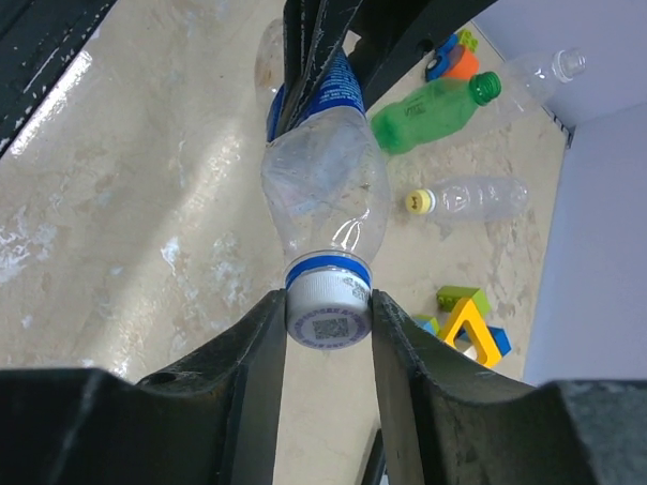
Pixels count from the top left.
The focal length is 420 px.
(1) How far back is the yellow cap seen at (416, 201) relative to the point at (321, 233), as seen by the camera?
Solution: 355 mm
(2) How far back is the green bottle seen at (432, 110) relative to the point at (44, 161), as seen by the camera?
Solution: 110 mm
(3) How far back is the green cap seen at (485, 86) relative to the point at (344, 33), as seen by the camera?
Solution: 213 mm
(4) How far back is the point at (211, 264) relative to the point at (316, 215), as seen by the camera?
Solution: 242 mm
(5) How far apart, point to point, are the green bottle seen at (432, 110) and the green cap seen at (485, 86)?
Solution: 58 mm
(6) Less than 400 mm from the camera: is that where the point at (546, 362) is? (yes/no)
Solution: no
